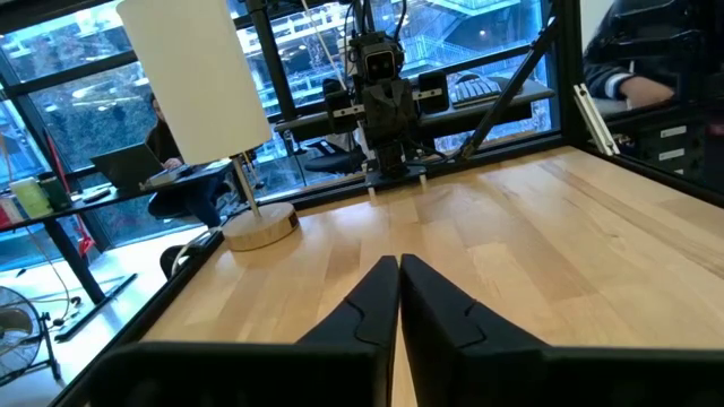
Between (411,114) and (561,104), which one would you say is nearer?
(411,114)

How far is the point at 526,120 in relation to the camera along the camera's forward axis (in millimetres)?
880

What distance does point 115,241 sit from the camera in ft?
11.750

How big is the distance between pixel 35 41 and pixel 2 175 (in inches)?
45.65

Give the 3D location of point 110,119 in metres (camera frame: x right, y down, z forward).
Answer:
(-2.233, -0.768, 3.174)

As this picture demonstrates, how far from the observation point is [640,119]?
27.83 inches

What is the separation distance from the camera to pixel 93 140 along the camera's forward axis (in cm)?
323.4

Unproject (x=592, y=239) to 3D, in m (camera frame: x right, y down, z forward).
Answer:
(0.258, 0.037, 0.414)

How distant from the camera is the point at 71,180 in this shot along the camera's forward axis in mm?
3338

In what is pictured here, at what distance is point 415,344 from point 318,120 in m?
1.034

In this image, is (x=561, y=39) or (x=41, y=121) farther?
(x=41, y=121)

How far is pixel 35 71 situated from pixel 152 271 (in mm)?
1939

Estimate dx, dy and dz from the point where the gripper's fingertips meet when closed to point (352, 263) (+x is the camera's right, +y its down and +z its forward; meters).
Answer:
(-0.028, 0.059, 0.395)

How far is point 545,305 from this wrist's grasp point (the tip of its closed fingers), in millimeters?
286

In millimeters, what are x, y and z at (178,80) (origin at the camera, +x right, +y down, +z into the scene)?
(-272, -183, 528)

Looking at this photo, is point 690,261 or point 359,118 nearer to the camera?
point 690,261

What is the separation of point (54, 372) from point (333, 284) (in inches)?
95.14

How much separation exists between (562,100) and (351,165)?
213.3 centimetres

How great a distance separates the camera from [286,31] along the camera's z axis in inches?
116.32

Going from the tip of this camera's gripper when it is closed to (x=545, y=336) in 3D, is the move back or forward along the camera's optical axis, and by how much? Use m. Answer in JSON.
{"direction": "forward", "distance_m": 0.194}

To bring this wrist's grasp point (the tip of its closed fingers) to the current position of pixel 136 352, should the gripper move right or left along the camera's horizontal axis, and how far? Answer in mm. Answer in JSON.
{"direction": "left", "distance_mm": 32}

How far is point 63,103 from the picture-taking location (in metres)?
3.123

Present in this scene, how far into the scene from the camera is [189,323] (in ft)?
1.546

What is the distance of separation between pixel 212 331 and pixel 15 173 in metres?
4.018

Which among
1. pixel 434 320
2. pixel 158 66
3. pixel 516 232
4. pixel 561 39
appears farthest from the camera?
pixel 561 39

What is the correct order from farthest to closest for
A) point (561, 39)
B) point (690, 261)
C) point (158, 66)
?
1. point (561, 39)
2. point (158, 66)
3. point (690, 261)

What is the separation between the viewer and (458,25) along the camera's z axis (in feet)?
10.209
